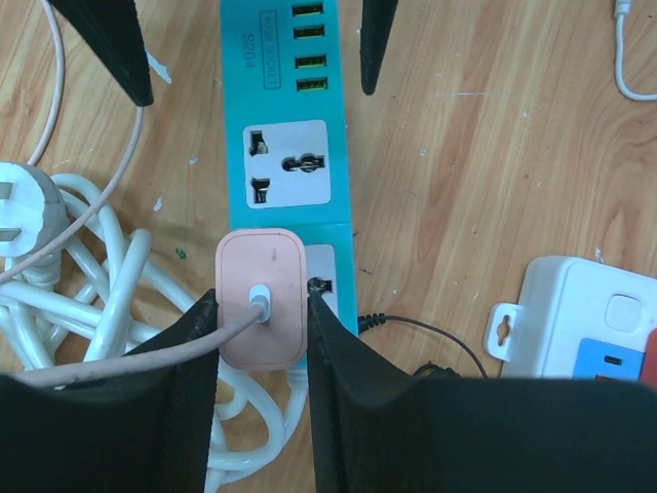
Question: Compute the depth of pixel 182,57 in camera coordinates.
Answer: Roughly 0.203 meters

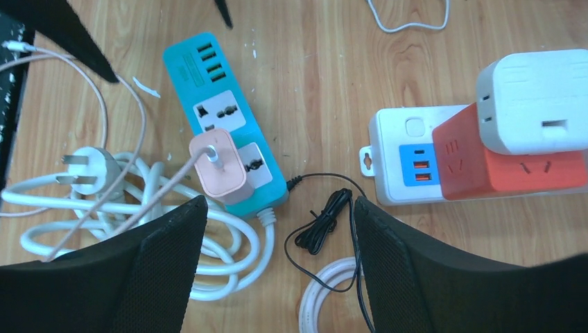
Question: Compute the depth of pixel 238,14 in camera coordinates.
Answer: Roughly 0.297 meters

